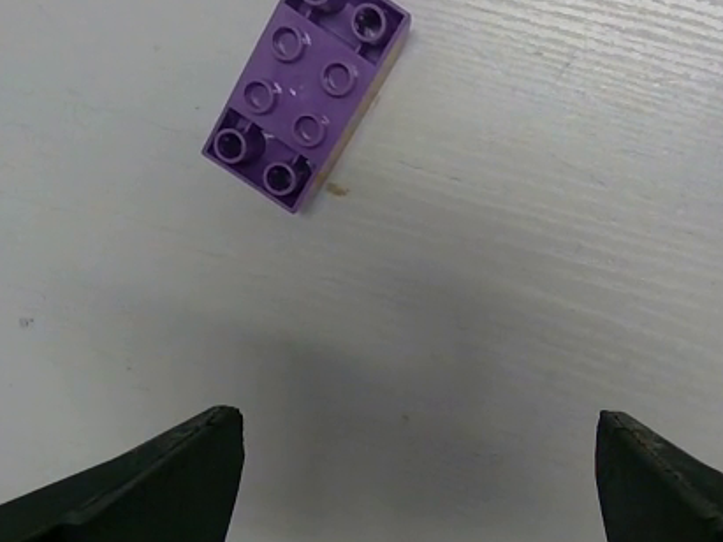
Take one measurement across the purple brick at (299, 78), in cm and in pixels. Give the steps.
Physical size: about 3.3 cm
Edges: (253, 51), (361, 114)
Apparent size = sqrt((361 - 253)^2 + (114 - 51)^2) = 125 px
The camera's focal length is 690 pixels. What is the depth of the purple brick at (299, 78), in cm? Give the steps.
Distance from the camera = focal length * physical size / apparent size = 690 * 3.3 / 125 = 18.2 cm
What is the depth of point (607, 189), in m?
0.208
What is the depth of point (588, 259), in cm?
21.6
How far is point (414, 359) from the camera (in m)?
0.231
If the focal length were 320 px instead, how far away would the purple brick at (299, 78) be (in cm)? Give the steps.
Distance from the camera = focal length * physical size / apparent size = 320 * 3.3 / 125 = 8.4 cm
